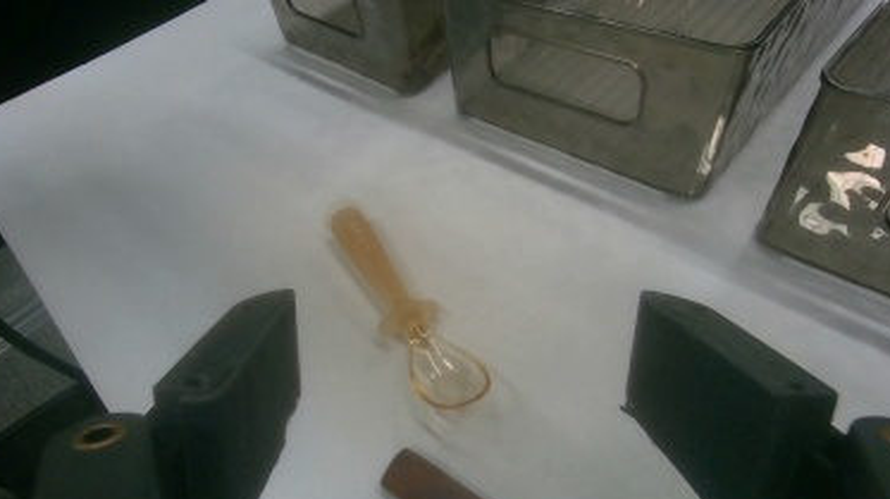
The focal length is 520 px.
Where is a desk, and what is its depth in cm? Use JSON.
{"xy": [153, 201], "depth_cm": 31.7}
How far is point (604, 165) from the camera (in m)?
0.263
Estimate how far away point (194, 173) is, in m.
0.327
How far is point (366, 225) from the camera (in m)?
0.260
